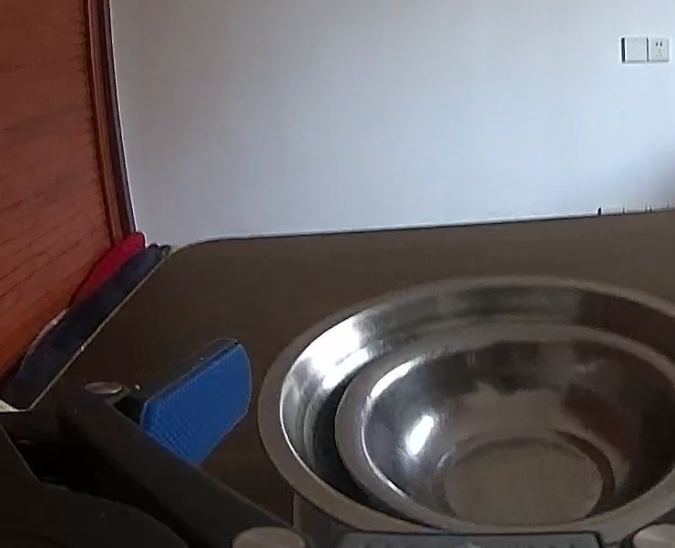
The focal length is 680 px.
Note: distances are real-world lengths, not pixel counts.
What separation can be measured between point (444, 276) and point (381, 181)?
184.5cm

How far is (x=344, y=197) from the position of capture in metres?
2.381

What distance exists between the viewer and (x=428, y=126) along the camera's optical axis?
224.0 centimetres

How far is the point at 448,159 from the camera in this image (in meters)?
2.270

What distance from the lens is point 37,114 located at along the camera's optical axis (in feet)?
3.744

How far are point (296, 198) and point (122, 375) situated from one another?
202.1 centimetres

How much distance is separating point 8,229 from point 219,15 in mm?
1431

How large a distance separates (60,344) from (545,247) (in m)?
0.830

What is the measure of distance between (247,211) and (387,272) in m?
1.969

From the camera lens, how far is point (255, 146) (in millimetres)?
2372

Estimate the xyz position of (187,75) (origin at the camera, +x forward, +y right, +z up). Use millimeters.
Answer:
(2324, -556, 689)

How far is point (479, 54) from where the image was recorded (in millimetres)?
2127

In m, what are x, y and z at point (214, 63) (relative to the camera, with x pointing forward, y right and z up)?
(2.293, -0.451, 0.722)

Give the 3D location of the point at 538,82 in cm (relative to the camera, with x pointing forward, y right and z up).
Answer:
(212.3, 66.0, 63.5)

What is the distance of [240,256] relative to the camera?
61.9 cm

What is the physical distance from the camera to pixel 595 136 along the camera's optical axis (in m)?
2.151

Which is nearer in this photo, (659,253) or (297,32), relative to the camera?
(659,253)

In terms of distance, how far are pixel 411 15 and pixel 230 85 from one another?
677 millimetres

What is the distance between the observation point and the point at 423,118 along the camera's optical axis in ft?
7.337
